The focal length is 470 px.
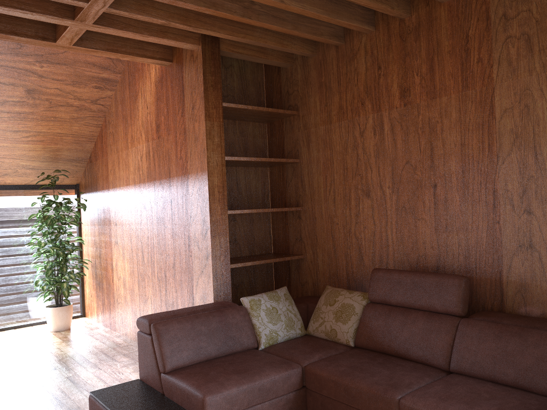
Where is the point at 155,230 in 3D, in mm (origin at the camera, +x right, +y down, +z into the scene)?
(-1044, 187, 3921)

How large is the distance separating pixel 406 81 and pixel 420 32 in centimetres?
29

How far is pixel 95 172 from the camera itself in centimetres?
506

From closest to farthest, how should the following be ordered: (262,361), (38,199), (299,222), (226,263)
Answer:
(262,361)
(226,263)
(299,222)
(38,199)

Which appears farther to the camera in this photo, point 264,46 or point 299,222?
point 299,222

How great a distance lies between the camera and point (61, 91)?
429 cm

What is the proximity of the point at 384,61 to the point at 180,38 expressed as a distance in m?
1.35

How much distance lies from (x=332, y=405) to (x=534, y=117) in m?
1.77

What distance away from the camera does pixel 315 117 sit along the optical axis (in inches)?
141

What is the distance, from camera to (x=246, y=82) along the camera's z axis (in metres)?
3.95

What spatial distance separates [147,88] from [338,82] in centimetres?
163

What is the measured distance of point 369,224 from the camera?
321cm

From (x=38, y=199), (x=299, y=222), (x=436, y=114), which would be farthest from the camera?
(x=38, y=199)

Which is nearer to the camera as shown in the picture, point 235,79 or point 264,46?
point 264,46

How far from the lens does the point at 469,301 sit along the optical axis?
2659mm

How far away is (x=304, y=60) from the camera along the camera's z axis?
144 inches

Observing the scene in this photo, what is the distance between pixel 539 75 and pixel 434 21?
72 cm

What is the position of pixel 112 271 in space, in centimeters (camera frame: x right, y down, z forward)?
(-170, 65, 477)

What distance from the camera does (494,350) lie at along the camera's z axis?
2200 millimetres

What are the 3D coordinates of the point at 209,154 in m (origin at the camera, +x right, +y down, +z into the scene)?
(-0.49, -0.37, 3.23)

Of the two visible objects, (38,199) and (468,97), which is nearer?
(468,97)

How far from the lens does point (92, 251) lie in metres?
5.26

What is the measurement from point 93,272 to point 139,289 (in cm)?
132
